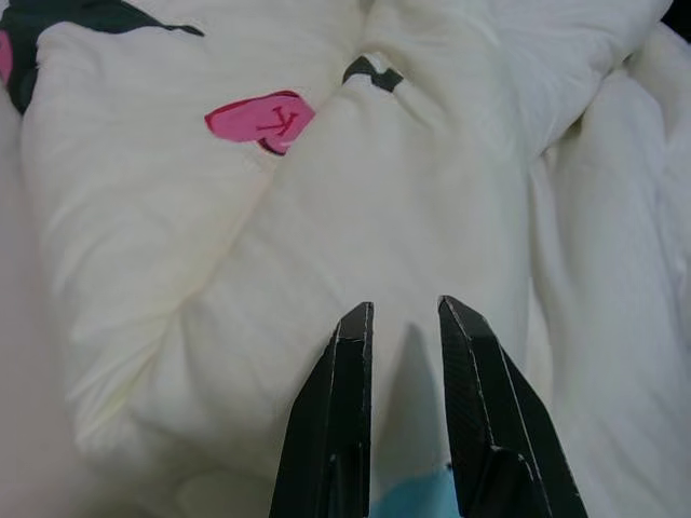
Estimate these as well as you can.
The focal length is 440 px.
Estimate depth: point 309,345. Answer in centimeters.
Maybe 12.3 cm.
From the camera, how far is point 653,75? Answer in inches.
Estimated at 15.6 in.
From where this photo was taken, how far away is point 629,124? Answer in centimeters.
Around 33.1 cm.
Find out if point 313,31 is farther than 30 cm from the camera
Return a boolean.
True
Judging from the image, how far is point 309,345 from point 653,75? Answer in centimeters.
Roughly 44.0 cm.
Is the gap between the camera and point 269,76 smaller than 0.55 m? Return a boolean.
True
